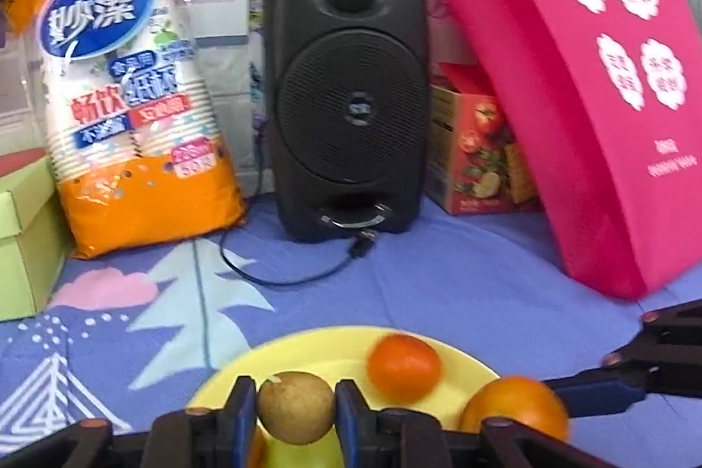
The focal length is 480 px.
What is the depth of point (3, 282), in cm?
28.3
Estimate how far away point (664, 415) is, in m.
0.22
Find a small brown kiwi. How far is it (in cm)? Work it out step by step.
Pixel: (295, 406)
Edges: (293, 445), (298, 372)
Apparent span = √((298 − 293)² + (445 − 372)²) = 73 px
True span ≈ 2.3 cm
Distance = focal length × true span / apparent span = 480 × 2.3 / 73 = 15.1 cm
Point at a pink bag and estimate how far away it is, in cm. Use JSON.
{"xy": [592, 94], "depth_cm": 28.2}
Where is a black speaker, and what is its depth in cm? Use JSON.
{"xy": [346, 94], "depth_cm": 32.0}
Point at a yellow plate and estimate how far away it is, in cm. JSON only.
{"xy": [329, 357], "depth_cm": 26.7}
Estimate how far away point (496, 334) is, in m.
0.29
